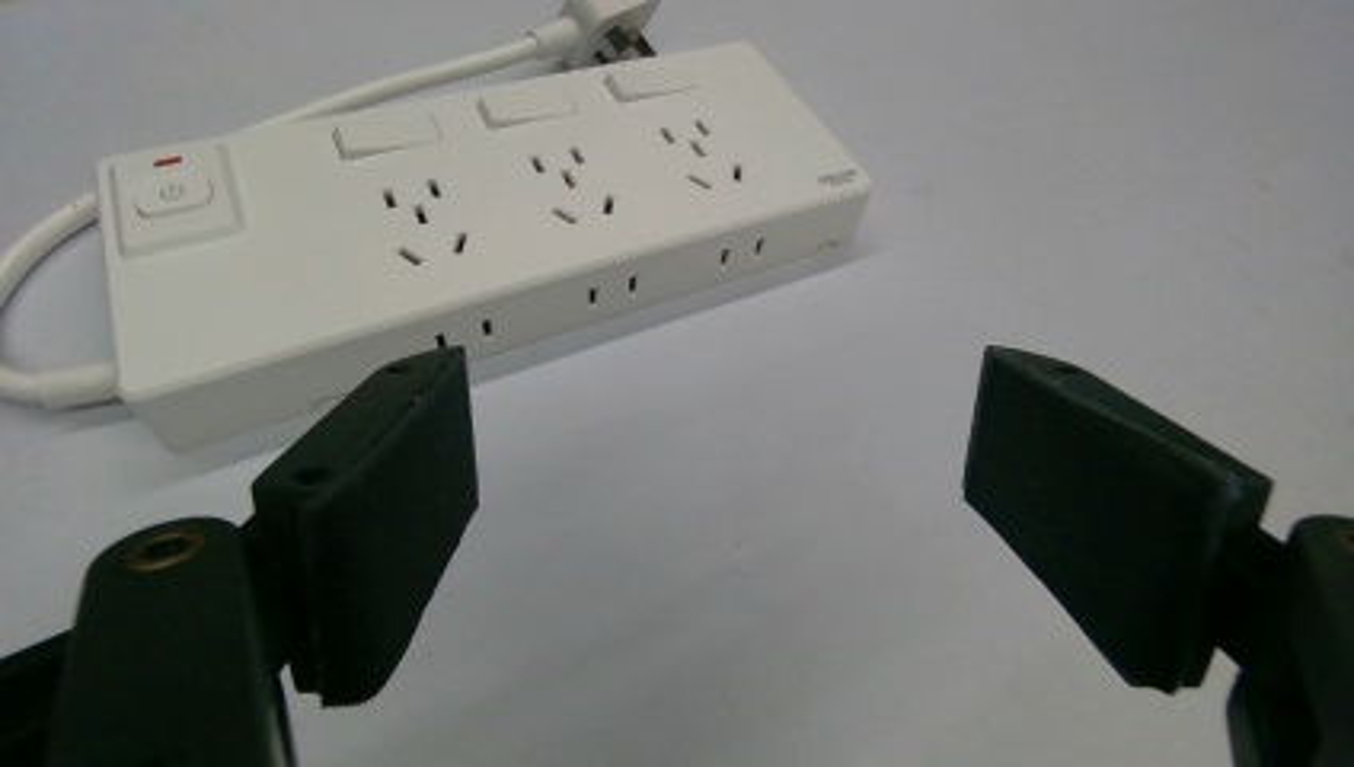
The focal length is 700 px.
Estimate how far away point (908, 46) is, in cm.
31.3
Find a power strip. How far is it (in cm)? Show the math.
Pixel: (471, 218)
Edge pixels: (113, 309), (853, 165)
Apparent size = √((853 − 113)² + (309 − 165)²) = 754 px
True size ≈ 20.7 cm
Distance from the camera = focal length × true size / apparent size = 700 × 20.7 / 754 = 19.2 cm
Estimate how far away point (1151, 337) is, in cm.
23.0
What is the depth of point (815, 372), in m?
0.207
